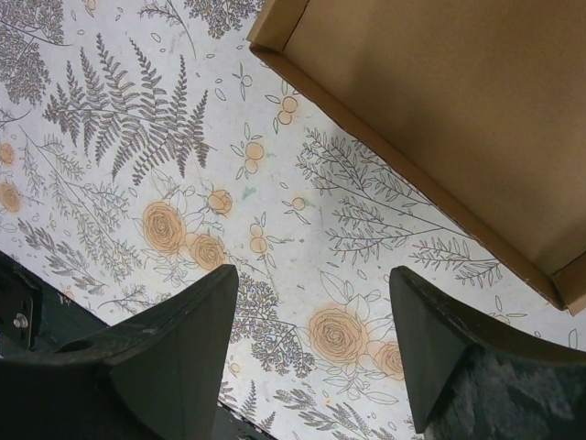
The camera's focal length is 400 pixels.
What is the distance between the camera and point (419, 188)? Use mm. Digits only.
185
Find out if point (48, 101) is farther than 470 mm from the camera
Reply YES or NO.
NO
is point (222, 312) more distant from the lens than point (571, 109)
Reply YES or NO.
NO
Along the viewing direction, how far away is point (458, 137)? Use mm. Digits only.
195
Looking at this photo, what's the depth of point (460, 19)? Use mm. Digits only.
184
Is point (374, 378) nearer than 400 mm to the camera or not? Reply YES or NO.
YES
